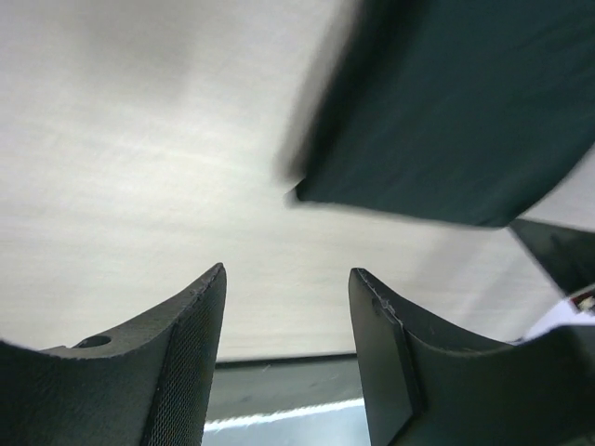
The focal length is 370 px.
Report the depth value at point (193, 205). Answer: Roughly 10.0 inches from the viewpoint.
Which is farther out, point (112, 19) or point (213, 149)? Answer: Point (213, 149) is more distant.
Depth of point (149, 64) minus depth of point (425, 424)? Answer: by 4.7 inches
